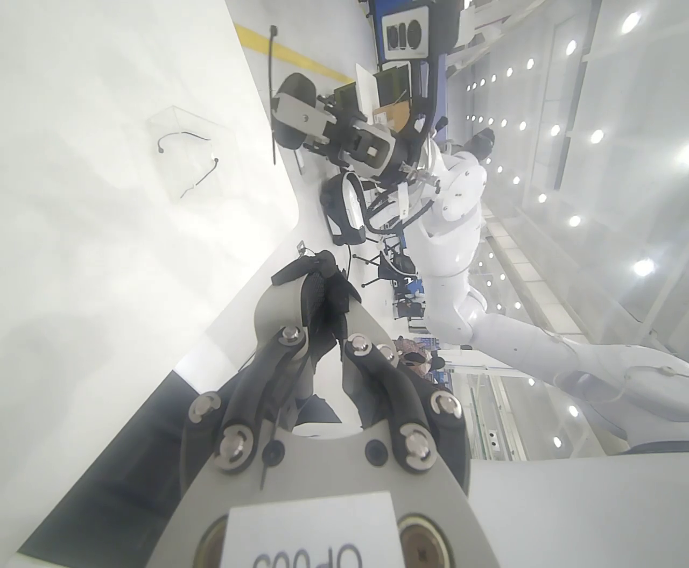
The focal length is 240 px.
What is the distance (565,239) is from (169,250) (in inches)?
254.46

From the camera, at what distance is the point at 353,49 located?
3506 mm

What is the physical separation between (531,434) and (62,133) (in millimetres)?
6557

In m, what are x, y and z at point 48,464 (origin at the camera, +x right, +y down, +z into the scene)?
(-0.218, 0.141, 0.184)

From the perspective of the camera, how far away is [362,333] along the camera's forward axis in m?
0.099

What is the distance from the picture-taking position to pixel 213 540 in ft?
0.160

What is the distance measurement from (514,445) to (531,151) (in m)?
5.955

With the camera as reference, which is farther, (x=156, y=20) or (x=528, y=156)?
(x=528, y=156)

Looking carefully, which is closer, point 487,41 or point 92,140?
point 92,140

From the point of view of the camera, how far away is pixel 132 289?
24.4cm

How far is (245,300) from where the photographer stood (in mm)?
1304

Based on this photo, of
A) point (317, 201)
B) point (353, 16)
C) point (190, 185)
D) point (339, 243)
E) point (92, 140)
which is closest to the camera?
point (92, 140)

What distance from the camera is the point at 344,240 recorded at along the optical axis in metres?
2.739

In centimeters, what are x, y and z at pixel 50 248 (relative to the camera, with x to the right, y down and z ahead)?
(-22.5, -2.7, 19.2)

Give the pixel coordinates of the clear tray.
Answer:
(183, 157)

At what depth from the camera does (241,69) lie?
412 mm

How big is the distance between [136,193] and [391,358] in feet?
1.003

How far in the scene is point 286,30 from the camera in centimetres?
181.2
